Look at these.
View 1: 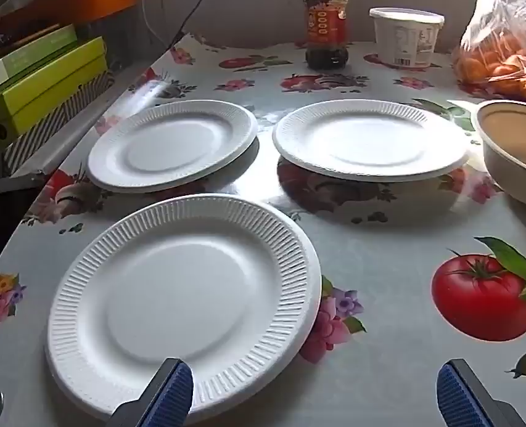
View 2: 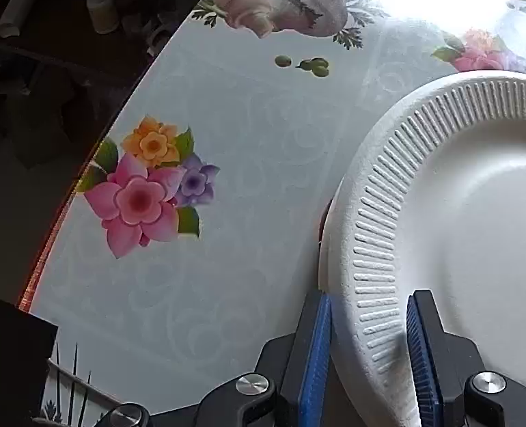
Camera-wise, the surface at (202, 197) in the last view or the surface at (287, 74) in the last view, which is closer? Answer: The surface at (202, 197) in the last view
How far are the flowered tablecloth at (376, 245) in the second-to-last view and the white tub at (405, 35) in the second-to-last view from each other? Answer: 416 mm
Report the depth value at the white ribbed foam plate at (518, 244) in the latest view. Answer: 138 mm
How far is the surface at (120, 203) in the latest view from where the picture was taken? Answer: 158 mm
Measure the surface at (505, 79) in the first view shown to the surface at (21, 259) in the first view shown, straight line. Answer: 605 mm
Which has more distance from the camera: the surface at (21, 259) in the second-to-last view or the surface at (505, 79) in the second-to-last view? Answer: The surface at (505, 79) in the second-to-last view
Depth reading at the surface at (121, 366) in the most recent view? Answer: 135 mm
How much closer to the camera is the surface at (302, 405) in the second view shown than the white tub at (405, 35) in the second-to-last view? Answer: 421 mm
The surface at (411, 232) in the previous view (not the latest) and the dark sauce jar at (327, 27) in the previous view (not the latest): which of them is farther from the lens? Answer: The dark sauce jar at (327, 27) in the previous view (not the latest)
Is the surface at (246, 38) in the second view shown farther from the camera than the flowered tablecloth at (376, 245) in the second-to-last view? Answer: No
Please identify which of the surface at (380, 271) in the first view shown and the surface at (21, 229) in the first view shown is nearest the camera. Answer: The surface at (380, 271) in the first view shown
